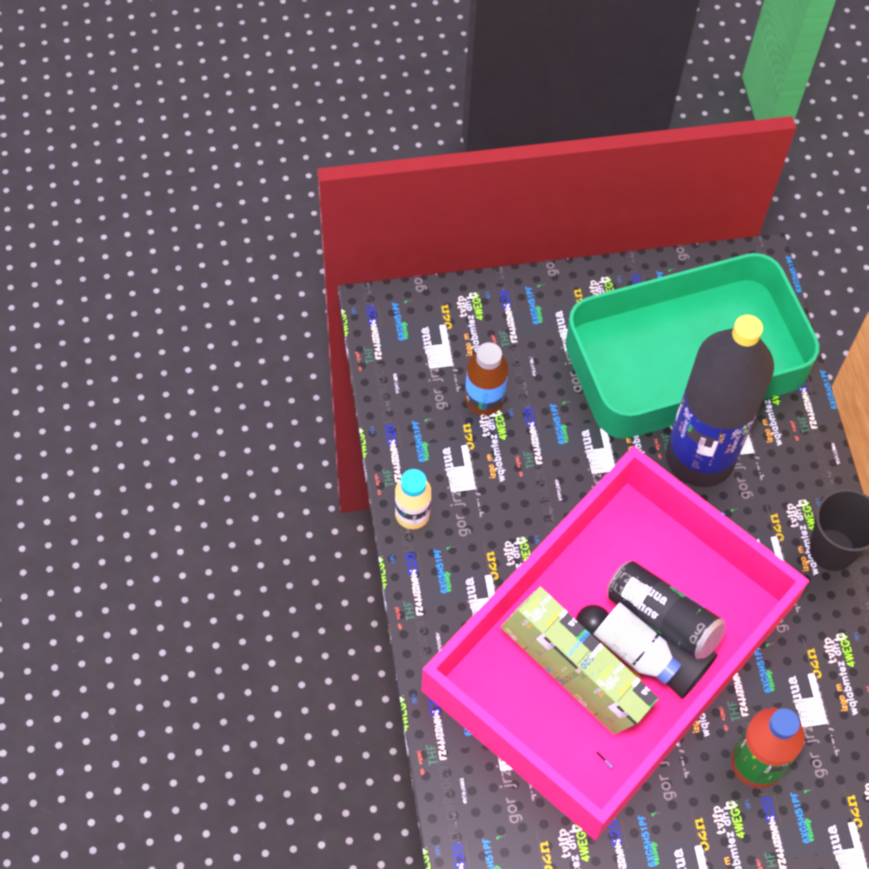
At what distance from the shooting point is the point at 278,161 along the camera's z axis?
10.987ft

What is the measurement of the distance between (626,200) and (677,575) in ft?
1.813

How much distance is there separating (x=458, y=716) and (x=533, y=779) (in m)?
0.111

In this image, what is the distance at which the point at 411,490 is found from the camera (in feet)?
6.328

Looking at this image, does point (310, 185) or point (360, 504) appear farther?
point (310, 185)

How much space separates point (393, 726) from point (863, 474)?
890 mm

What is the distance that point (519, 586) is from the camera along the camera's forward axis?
75.54 inches

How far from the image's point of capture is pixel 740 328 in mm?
1785

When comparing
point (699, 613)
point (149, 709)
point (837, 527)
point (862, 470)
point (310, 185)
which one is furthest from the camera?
point (310, 185)

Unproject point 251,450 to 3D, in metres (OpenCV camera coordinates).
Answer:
(-0.338, 0.030, 3.045)

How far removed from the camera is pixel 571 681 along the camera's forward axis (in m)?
1.844

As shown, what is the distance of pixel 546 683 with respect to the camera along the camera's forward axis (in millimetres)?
1916

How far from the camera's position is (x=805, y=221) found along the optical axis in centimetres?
331.2

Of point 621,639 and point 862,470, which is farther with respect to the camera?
point 862,470

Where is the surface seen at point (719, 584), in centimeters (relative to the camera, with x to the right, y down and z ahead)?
(34.2, 18.0, 197.9)

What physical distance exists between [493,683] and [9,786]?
1175 millimetres

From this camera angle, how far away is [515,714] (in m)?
1.898
